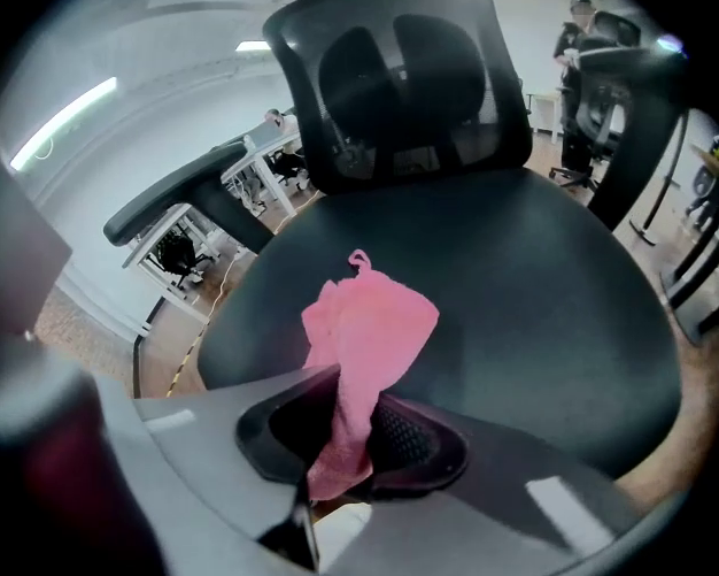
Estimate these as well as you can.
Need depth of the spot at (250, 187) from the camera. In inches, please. 74.9
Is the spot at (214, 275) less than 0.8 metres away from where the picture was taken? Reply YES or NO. NO
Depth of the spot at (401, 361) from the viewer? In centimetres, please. 10.9
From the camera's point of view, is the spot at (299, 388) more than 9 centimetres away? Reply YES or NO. NO
